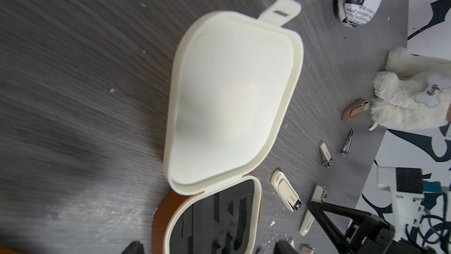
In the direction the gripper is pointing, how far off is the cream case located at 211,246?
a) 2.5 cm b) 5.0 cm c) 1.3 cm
b
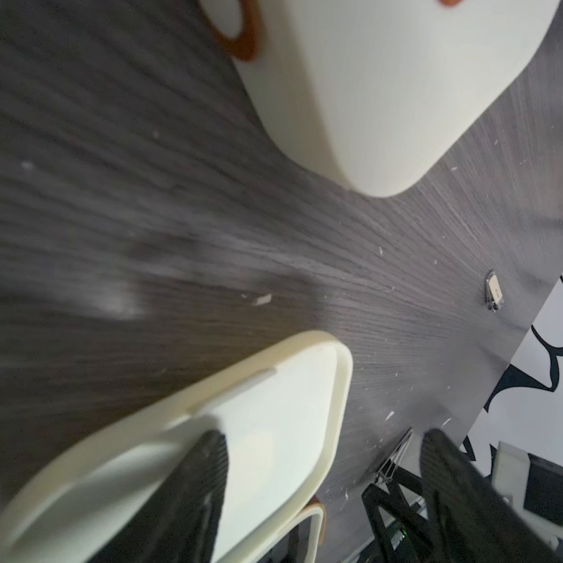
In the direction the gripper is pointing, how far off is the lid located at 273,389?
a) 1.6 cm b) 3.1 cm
a
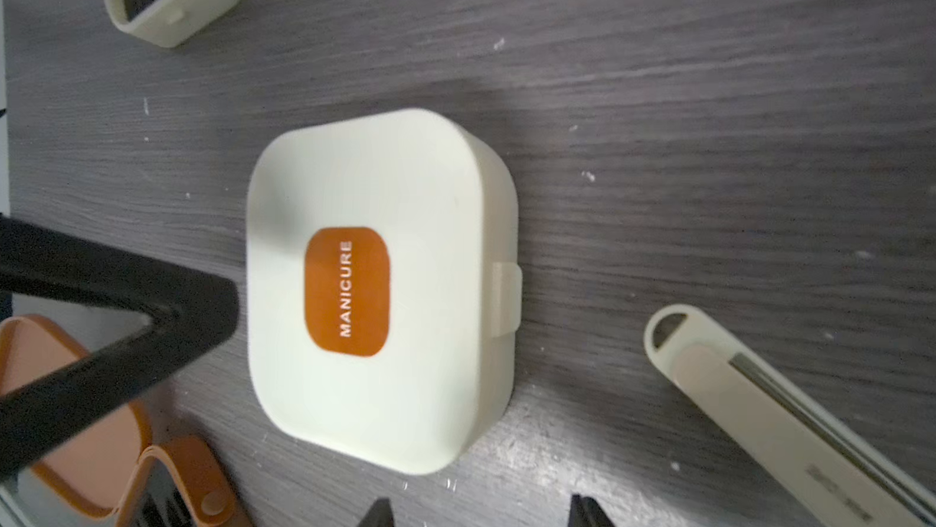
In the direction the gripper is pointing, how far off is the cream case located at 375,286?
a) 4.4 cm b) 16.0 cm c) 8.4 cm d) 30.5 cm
a
